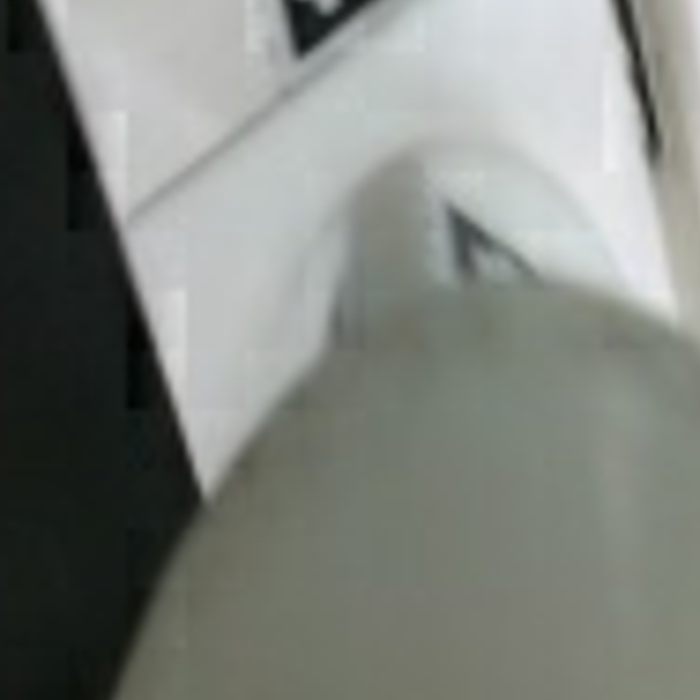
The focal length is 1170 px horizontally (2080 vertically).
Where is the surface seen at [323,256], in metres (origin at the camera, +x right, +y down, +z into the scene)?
(-0.003, -0.006, 0.136)

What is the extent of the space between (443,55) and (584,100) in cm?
1.7

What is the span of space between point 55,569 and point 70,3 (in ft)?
0.192

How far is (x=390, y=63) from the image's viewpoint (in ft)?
0.436

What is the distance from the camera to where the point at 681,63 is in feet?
0.583

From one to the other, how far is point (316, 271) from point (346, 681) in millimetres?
64

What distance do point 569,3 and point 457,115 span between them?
1.5 cm

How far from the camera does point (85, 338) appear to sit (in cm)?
20.4

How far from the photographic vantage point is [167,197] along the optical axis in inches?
5.36

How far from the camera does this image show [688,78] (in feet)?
0.578

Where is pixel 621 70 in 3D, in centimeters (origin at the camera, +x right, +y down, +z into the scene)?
(3.2, -1.8, 13.4)

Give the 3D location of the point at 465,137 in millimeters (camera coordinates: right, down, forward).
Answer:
(13, -14, 135)

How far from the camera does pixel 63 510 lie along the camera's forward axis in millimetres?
209

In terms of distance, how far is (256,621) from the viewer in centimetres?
7.7

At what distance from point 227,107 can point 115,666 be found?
0.222 ft

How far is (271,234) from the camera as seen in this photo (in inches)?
5.34

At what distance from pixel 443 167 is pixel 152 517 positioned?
9.3cm

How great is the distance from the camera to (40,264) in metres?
0.201
